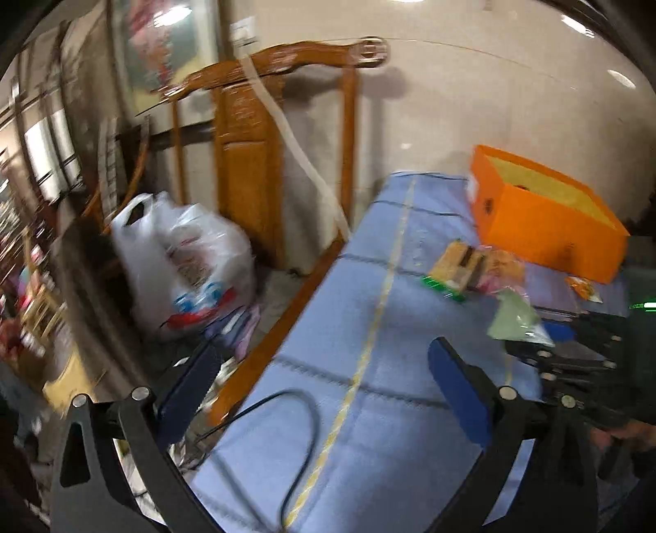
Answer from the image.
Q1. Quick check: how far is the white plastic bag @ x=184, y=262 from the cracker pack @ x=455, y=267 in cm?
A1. 52.2

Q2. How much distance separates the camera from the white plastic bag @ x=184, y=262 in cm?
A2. 50.3

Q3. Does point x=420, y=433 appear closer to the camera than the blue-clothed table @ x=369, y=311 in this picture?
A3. Yep.

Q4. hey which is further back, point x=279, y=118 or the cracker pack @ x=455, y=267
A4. point x=279, y=118

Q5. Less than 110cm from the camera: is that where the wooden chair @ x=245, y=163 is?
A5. Yep.

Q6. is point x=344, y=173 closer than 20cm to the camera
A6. Nope.

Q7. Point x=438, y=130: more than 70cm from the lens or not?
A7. Nope.

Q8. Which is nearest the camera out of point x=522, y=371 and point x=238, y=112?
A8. point x=522, y=371

